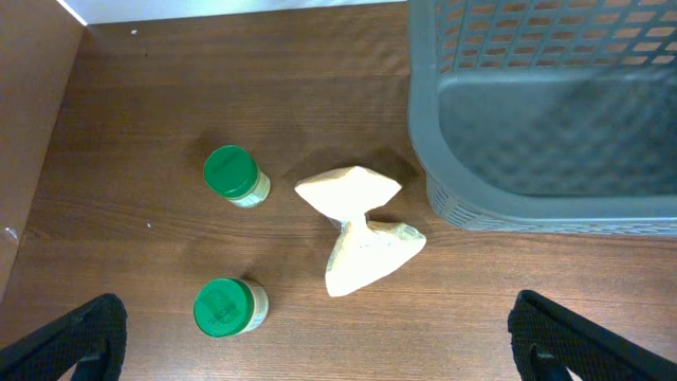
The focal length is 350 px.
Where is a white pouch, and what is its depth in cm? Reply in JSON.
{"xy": [344, 192], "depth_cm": 44.2}
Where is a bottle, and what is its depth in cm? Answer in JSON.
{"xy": [236, 179], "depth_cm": 43.8}
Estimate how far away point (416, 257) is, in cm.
46.4
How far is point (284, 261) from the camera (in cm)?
48.5
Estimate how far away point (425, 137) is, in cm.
21.2
